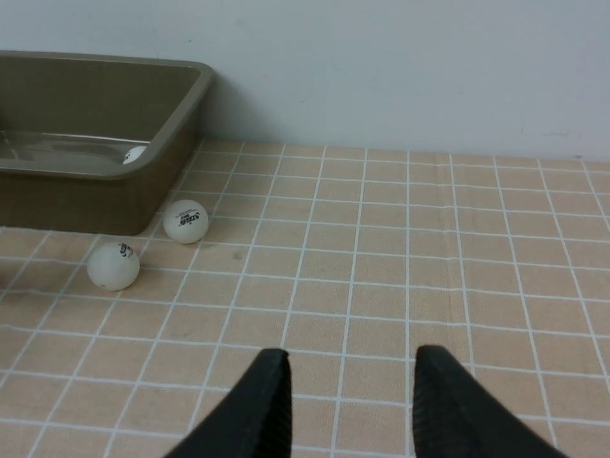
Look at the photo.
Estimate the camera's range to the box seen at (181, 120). 538 mm.
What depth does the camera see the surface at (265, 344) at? 441 mm.
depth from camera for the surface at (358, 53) 599 mm.
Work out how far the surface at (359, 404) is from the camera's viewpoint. 396 mm.
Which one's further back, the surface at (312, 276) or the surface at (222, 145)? The surface at (222, 145).
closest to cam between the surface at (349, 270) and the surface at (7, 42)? The surface at (349, 270).
